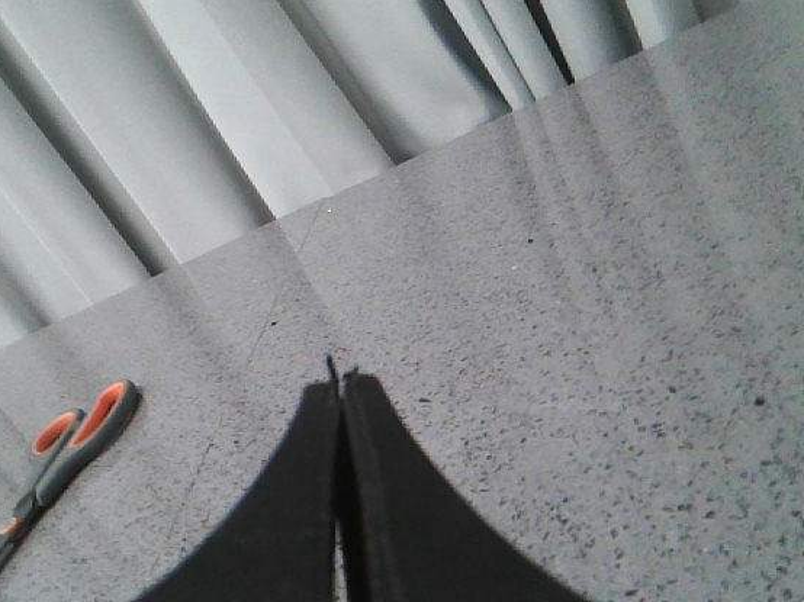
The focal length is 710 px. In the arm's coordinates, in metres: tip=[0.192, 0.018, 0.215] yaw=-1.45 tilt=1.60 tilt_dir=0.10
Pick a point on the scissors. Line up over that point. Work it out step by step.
Scissors: at (73, 438)
Going straight down, the gripper lands: below the picture
Error right in the picture: about -0.235 m
Error up in the picture: about 0.279 m
Picture right, in the arm's axes = (cos(yaw), sin(yaw)) = (cos(-1.45), sin(-1.45)) = (0.121, -0.993)
Picture up, in the arm's axes = (-sin(yaw), cos(yaw)) = (0.993, 0.121)
Move = error right * picture right + error up * picture up = -0.235 * (0.121, -0.993) + 0.279 * (0.993, 0.121) = (0.249, 0.267) m
Target = tip + move = (0.192, 0.018) + (0.249, 0.267) = (0.441, 0.285) m
Distance to move = sqrt(0.249^2 + 0.267^2) = 0.365 m
Lined up already (within 0.02 m)? 0.365 >= 0.02, so no
